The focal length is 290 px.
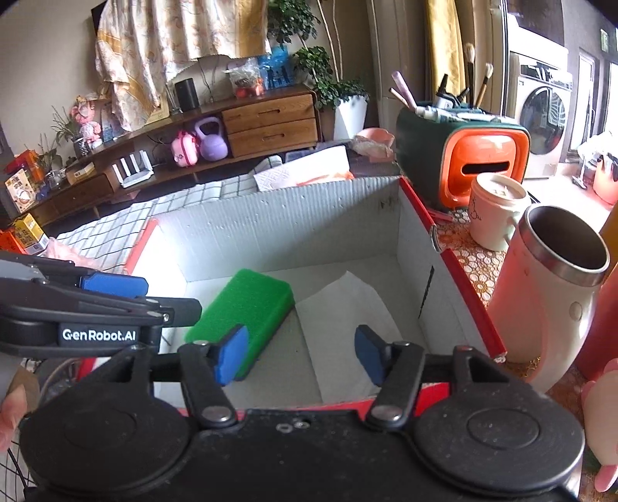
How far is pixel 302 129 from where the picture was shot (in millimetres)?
1487

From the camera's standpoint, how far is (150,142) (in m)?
1.623

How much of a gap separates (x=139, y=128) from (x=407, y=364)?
79.01 inches

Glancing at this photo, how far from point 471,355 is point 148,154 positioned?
2.063 m

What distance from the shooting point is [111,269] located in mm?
411

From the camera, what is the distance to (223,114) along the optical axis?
137.1 cm

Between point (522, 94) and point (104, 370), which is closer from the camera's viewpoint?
point (104, 370)

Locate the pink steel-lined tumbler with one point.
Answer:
(556, 278)

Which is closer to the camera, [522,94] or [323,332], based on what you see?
[323,332]

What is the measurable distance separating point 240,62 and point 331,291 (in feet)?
5.568

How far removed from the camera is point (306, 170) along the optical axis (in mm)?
341

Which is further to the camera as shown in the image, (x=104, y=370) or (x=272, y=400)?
(x=272, y=400)

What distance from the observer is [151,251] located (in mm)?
273

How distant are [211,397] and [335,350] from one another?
202 mm

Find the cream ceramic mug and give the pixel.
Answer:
(494,216)

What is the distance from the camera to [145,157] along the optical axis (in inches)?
61.83

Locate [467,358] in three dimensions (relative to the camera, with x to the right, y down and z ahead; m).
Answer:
(0.051, 0.030, 0.076)

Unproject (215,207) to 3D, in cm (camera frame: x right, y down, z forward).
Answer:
(-9.3, -5.8, 28.8)

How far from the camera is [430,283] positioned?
23.0cm
